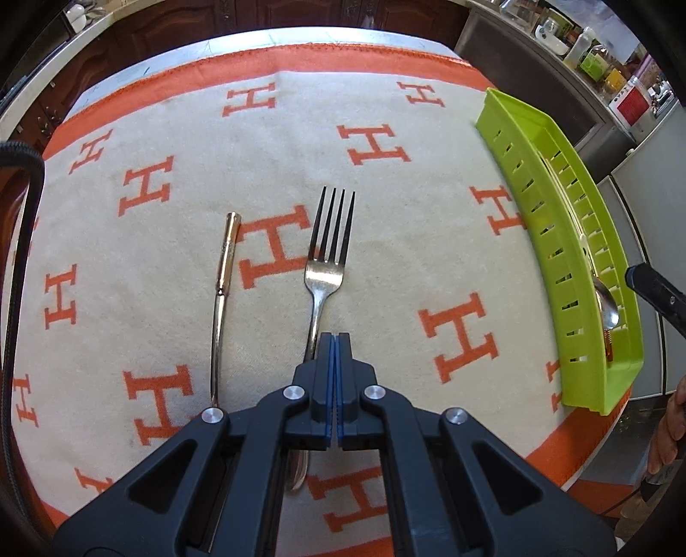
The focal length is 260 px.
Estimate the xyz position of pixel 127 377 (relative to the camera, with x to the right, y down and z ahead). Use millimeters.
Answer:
(-119, 62, 105)

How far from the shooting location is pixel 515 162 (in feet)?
0.581

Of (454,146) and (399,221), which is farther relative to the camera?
(454,146)

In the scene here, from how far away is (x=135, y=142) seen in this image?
0.162 meters

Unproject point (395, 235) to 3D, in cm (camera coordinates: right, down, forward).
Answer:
(3.6, -2.1, 15.7)

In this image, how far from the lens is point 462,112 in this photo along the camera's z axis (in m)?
0.226

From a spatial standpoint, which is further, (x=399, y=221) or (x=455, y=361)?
(x=399, y=221)

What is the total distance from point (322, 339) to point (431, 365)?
6.6cm

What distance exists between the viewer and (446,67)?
27.6cm

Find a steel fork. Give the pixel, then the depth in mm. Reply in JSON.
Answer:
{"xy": [329, 261], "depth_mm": 145}

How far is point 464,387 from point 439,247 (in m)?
0.088

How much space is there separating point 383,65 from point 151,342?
13.83 inches

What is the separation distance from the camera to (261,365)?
0.121 m

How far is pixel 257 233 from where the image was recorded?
146mm

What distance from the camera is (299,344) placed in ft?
0.420

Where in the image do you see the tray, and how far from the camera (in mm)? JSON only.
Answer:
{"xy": [558, 240], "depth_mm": 144}

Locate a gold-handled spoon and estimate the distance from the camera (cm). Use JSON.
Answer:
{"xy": [223, 296], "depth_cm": 13.0}

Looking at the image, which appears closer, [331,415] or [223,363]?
[331,415]

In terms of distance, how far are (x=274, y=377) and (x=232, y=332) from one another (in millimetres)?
31

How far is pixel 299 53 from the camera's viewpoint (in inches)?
9.10
